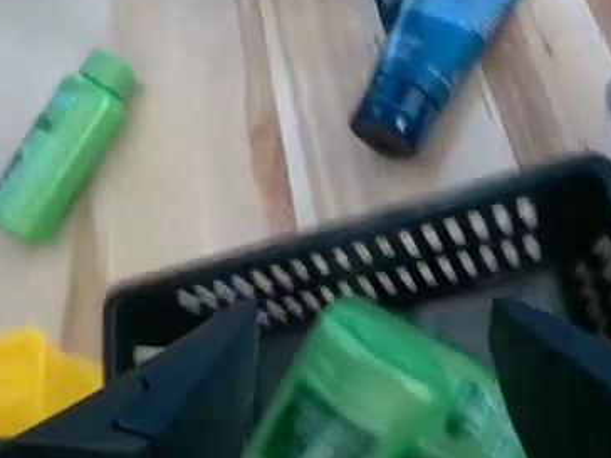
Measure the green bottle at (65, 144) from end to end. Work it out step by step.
Physical size ≈ 9.5 cm
Opposite edges: (10, 232), (120, 59)
Size in pixels = √((120 − 10)² + (232 − 59)²) = 205 px
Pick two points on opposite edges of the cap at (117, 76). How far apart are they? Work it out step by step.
Physical size ≈ 2.6 cm
Opposite edges: (88, 57), (135, 88)
Size in pixels = √((135 − 88)² + (88 − 57)²) = 56 px
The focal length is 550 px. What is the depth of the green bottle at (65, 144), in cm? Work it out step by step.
Distance from the camera = focal length × physical size / size in pixels = 550 × 9.5 / 205 = 25.5 cm
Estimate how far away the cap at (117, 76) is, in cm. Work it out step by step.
Distance from the camera = focal length × physical size / size in pixels = 550 × 2.6 / 56 = 25.5 cm
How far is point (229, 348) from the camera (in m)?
0.083
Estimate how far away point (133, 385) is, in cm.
6.9
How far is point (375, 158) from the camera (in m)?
0.216
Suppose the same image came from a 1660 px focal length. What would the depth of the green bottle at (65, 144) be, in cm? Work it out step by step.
Distance from the camera = focal length × physical size / size in pixels = 1660 × 9.5 / 205 = 76.9 cm
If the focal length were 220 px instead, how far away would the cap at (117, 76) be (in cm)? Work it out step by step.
Distance from the camera = focal length × physical size / size in pixels = 220 × 2.6 / 56 = 10.2 cm
